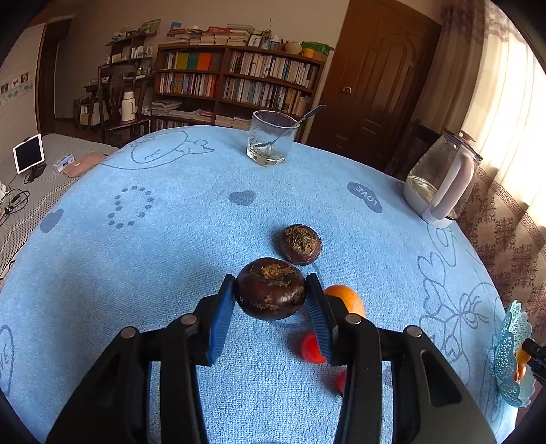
Q: Which of the kettle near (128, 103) or the dark fruit near (270, 292) could the wrist camera touch with a shorter straight move? Answer in JSON.
A: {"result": "the dark fruit"}
Q: A robot computes the horizontal offset from the cherry tomato near (310, 349) to the kettle in image pixels, with x increasing rightward. Is that offset positive or negative? Answer in JSON.
A: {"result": "negative"}
Q: Would a stick that only spans the distance from the camera to the cherry tomato near (310, 349) be long enough to touch the kettle from the camera? Answer in JSON.
A: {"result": "no"}
Q: Loading items starting from the right side of the image, is the kettle loaded after or before the cherry tomato near (310, 349)? Answer in JSON.
A: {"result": "after"}
